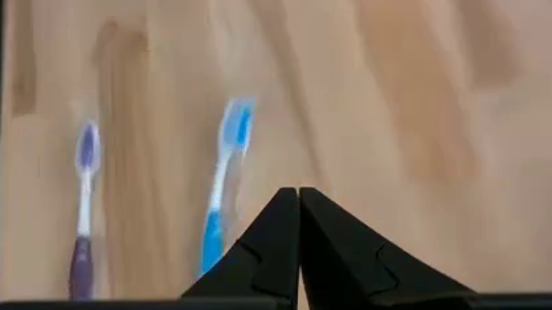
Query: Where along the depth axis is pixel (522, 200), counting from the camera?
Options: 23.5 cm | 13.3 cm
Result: 23.5 cm
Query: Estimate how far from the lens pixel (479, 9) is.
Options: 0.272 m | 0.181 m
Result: 0.272 m
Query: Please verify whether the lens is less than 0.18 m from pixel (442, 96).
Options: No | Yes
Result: No
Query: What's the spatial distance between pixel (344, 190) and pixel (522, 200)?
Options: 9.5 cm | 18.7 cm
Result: 9.5 cm
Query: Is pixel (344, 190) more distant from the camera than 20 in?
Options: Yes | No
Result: No
